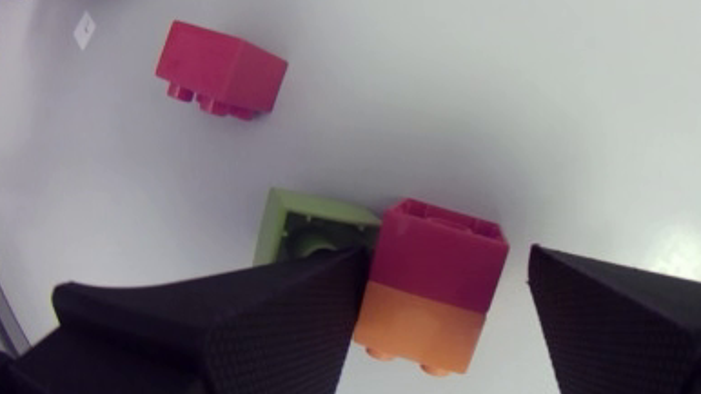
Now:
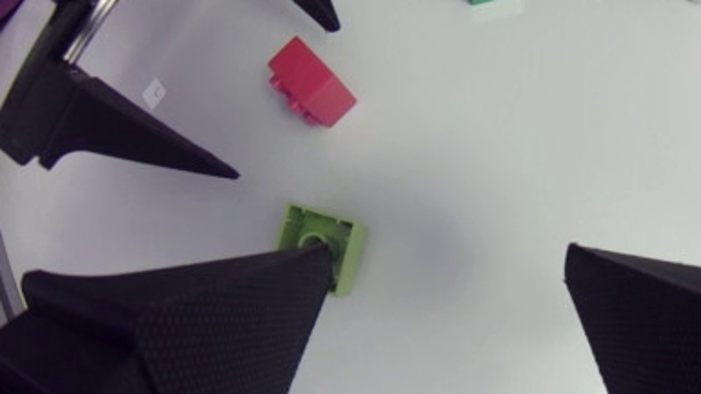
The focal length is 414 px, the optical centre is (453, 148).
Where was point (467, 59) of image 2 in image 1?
out of view
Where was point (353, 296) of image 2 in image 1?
hidden
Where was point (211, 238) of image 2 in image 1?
[150, 206]
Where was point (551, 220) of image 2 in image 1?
[578, 186]
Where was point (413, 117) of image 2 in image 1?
[387, 36]
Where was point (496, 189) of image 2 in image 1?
[503, 141]
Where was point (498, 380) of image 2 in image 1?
[498, 382]
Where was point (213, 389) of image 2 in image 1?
on the gripper
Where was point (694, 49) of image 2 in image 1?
out of view
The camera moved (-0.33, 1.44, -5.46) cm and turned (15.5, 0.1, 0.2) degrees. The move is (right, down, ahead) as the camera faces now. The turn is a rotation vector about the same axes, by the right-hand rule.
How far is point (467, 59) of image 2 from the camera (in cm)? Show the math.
Same point in image 1: out of view, so can't triangulate
Depth ~ 20.1 cm
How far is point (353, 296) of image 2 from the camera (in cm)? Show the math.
Same point in image 1: hidden, so can't triangulate
Depth ~ 17.0 cm
